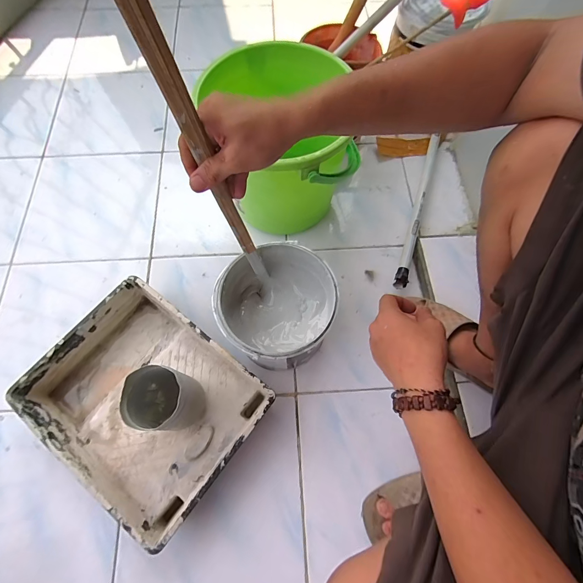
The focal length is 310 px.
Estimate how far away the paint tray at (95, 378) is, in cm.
54.2
